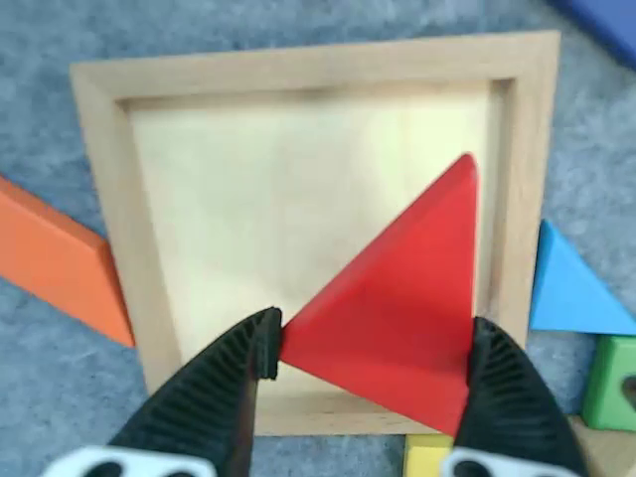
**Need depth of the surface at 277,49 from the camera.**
The depth is 11.9 centimetres.

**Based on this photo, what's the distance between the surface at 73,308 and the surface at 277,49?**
Approximately 9.9 centimetres.

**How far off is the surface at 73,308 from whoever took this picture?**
13.9 centimetres or so.

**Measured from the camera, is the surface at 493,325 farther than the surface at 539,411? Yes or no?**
yes

